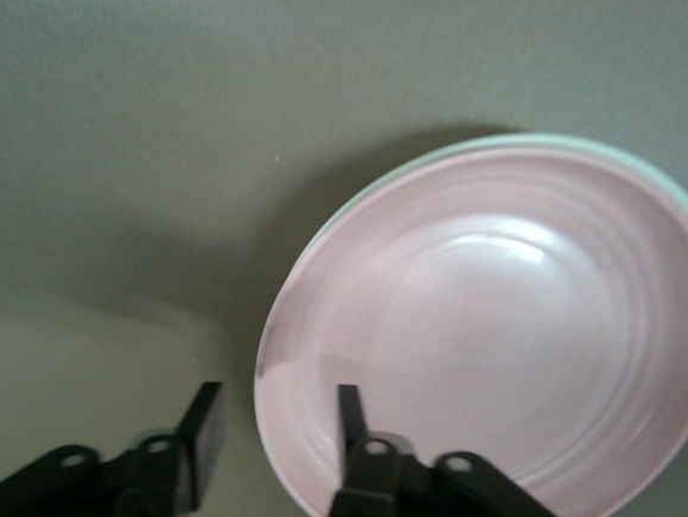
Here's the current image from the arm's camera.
**Say the move that gets the fingers lined up with the pink plate at <498, 290>. Roughly is fine. Answer in a sentence.**
Jog 4 in to the right and 2 in up.

**what is distance of the pink plate at <498, 290> to the camera
Roughly is fine. Answer in a sentence.**
The depth is 8 in.

